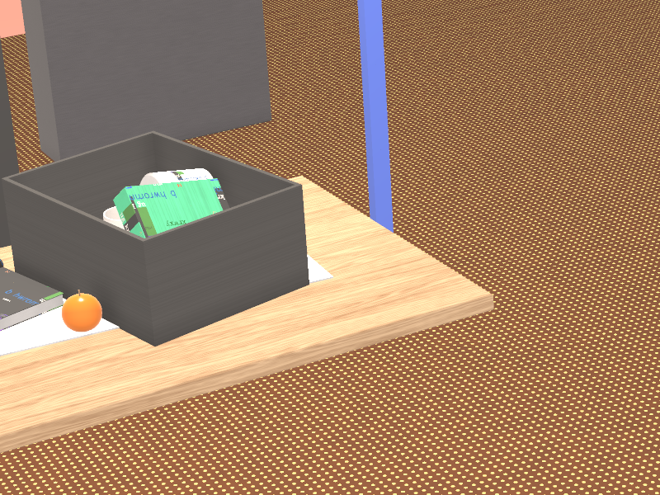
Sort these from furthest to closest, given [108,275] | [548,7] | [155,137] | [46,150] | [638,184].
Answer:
[548,7]
[46,150]
[638,184]
[155,137]
[108,275]

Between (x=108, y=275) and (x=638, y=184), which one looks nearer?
(x=108, y=275)

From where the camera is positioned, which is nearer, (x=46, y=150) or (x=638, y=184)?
(x=638, y=184)

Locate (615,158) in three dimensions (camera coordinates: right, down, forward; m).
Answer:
(0.905, -0.282, 5.474)

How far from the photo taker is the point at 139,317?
2570 mm

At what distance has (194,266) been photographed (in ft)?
8.435

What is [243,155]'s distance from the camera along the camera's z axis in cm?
572.3

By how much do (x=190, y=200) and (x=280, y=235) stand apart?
0.152 metres

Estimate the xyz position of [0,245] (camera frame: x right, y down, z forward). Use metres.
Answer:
(-0.959, -0.006, 5.016)

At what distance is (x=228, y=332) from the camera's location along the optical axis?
2.593m

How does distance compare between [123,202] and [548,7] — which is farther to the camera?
[548,7]

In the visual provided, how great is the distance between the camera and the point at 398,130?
5.857 m

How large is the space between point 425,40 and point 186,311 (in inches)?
173.07

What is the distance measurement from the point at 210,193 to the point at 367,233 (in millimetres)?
325

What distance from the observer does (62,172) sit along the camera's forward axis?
9.342ft

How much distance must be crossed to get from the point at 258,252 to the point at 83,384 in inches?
14.13

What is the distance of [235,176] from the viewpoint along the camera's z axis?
2.792 m

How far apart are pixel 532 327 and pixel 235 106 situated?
6.259 ft

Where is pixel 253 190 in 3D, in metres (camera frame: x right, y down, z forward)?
(-0.122, -0.091, 2.764)

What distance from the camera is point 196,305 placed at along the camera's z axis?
102.13 inches

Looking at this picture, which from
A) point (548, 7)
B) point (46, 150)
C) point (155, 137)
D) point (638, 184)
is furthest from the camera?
point (548, 7)

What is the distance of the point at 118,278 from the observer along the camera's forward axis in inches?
101.78

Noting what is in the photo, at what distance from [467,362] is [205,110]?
1.991 meters
